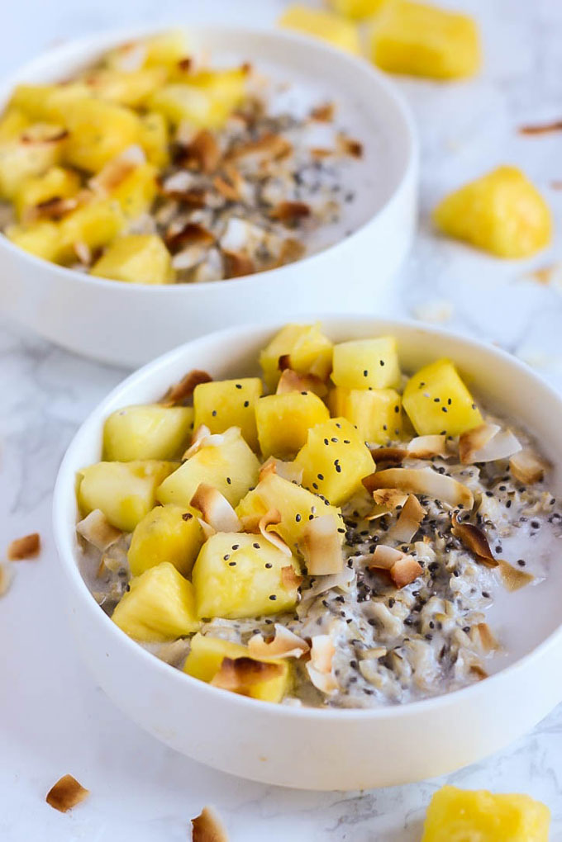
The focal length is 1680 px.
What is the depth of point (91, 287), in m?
0.470
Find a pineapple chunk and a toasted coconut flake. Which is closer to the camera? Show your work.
Pineapple chunk: pixel (498, 215), depth ≈ 52.2 cm
Toasted coconut flake: pixel (422, 484), depth ≈ 40.7 cm
Compare the depths: 40.7 < 52.2
Closer to the camera: toasted coconut flake
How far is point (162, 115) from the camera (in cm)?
53.7
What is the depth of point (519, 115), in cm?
58.9
